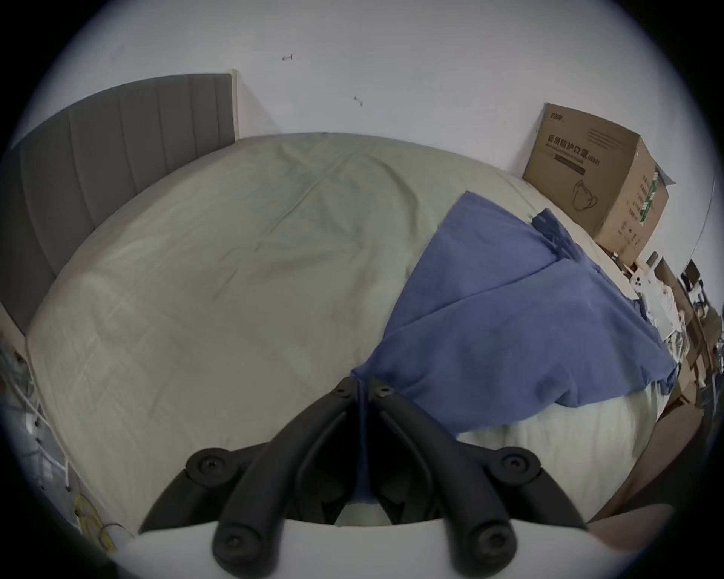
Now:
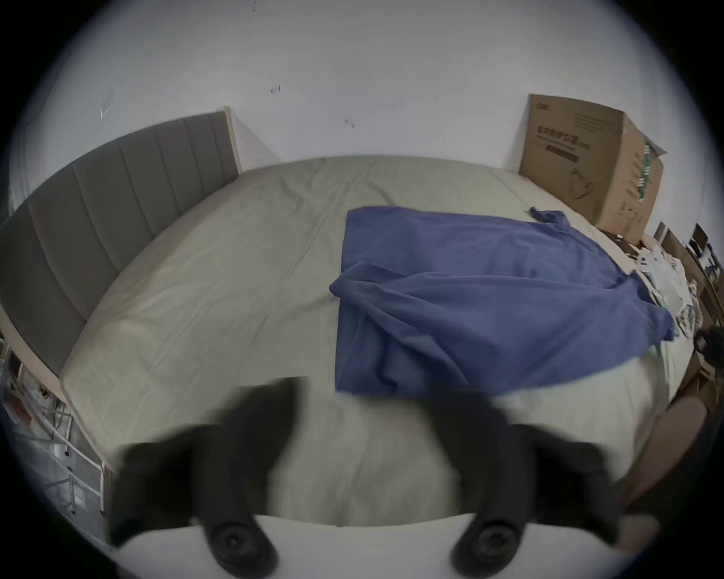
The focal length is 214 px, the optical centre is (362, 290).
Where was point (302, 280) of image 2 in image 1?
[285, 236]
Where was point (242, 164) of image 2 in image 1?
[240, 130]
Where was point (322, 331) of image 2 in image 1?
[301, 294]
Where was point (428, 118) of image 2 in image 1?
[439, 109]
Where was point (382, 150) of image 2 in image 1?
[386, 133]
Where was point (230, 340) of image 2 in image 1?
[188, 296]
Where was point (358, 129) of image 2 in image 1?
[365, 109]
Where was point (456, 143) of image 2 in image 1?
[463, 138]
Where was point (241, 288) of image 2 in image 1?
[214, 240]
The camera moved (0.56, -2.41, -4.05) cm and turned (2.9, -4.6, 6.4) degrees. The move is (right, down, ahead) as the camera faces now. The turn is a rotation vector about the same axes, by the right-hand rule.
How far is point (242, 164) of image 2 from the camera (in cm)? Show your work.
In image 1: (240, 130)
Lens distortion: too large to triangulate
Estimated depth ≈ 88.7 cm
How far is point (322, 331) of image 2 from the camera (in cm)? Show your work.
In image 1: (301, 294)
Lens distortion: small
With the camera's turn undone = (301, 294) rotated by (-2.9, 4.6, -6.4) degrees = (320, 310)
Shift in y = 310 - 331 = -21 px
Pixels from centre = 310 - 290 = 20 px
Depth = (focal length * move down - pixels from centre * move ahead) / shift = (214 * (-2.41) - 20 * (-4.05)) / (-21) = (-515.74 - (-81)) / (-21) = -434.74 / (-21) = 20.7 cm
